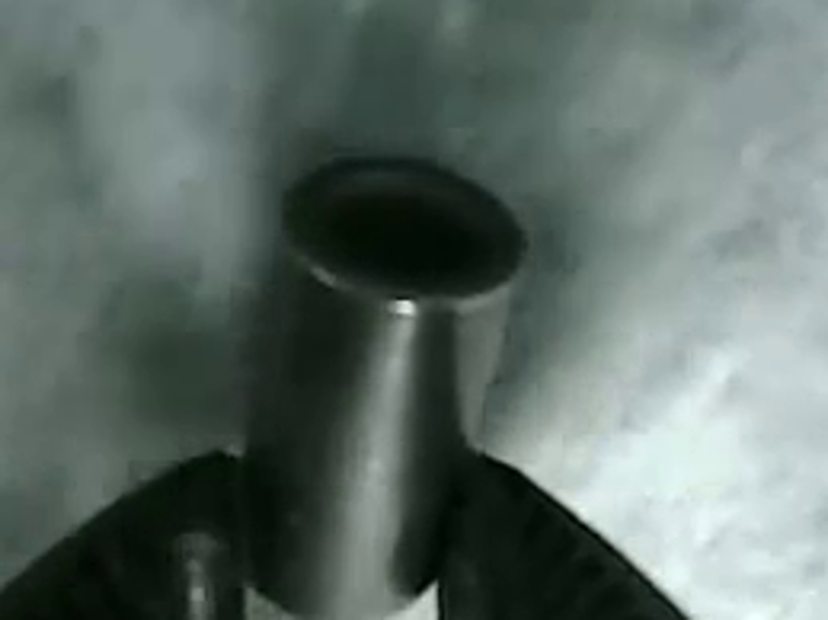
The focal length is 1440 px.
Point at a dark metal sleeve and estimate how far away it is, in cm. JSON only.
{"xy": [382, 359], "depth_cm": 9.8}
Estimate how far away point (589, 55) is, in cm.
10.4
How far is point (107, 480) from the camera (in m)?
0.127
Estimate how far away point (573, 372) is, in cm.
11.8
